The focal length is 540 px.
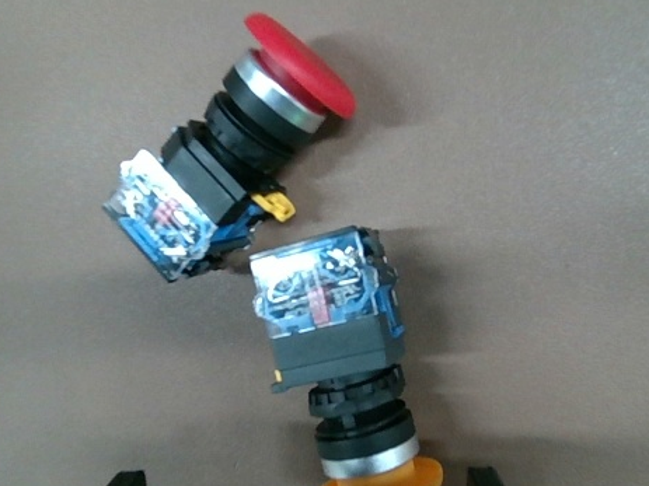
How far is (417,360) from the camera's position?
0.17 meters

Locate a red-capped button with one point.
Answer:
(236,154)

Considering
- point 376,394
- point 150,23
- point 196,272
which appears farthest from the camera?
point 150,23

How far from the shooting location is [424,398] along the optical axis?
169mm

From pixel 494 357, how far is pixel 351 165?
74 mm

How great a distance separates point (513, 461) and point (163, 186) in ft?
0.44

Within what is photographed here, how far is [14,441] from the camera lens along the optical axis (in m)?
0.22

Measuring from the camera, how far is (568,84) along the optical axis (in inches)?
6.01

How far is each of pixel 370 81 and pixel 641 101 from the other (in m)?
0.08

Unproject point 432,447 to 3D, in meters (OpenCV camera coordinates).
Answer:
(0.035, 0.066, 0.169)

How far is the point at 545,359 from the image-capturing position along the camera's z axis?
0.514 feet

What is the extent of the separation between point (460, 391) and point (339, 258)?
0.197 ft

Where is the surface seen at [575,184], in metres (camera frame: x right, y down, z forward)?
(0.071, -0.017, 0.153)

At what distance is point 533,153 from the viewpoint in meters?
0.16

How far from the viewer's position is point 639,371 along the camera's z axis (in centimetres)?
14.8

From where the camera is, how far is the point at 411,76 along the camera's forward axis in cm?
16.6

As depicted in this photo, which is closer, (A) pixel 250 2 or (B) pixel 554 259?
(B) pixel 554 259

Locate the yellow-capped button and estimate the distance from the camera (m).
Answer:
(341,366), 0.145 m

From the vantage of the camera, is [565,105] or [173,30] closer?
[565,105]
